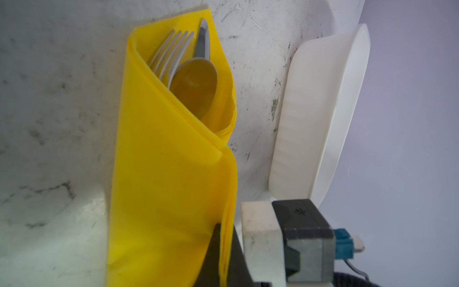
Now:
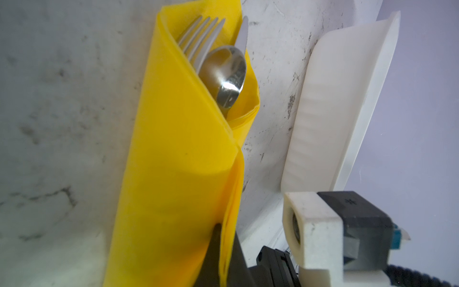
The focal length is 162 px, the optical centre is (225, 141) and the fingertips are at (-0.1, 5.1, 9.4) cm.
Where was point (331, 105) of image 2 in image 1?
[309, 108]
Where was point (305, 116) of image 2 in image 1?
[288, 118]
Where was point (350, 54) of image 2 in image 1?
[323, 62]
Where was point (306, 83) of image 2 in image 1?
[287, 87]
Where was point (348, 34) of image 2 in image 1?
[321, 44]
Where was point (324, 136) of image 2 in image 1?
[304, 137]
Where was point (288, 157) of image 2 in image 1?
[274, 156]
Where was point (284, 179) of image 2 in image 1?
[271, 178]
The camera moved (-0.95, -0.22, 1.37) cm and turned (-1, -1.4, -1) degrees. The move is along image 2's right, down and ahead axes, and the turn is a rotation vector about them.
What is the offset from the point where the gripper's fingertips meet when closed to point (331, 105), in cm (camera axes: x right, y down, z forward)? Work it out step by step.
In image 1: (309, 108)
Lens distortion: small
Without the rotation = (309, 108) rotated by (1, 1.4, 1) degrees = (315, 106)
Shift in x = 315 - 331 = -16 px
Pixels from centre = 315 - 225 = 90 px
Depth = (focal length · move right - pixels from centre · move ahead) / shift = (162 · (-0.95) - 90 · 1.37) / (-16) = (-153.9 - 123.3) / (-16) = -277.2 / (-16) = 17.3 cm
Right of the camera ≈ 11.4 cm
Down from the camera ≈ -3.6 cm
Offset = (right, down, depth) - fingertips = (11.4, -3.6, 17.3) - (-0.1, 5.1, 9.4) = (11.5, -8.7, 7.9) cm
Is that point where the fingertips would close? no
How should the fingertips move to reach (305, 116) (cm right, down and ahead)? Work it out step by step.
In image 1: (288, 118)
Lens distortion: small
Without the rotation = (288, 118) rotated by (1, 1.4, 1) degrees = (293, 116)
Shift in x = 293 - 305 = -12 px
Pixels from centre = 293 - 225 = 68 px
Depth = (focal length · move right - pixels from centre · move ahead) / shift = (162 · (-0.95) - 68 · 1.37) / (-12) = (-153.9 - 93.16) / (-12) = -247.06 / (-12) = 20.6 cm
Right of the camera ≈ 10.3 cm
Down from the camera ≈ -2.9 cm
Offset = (right, down, depth) - fingertips = (10.3, -2.9, 20.6) - (-0.1, 5.1, 9.4) = (10.4, -8.0, 11.2) cm
Is that point where the fingertips would close? no
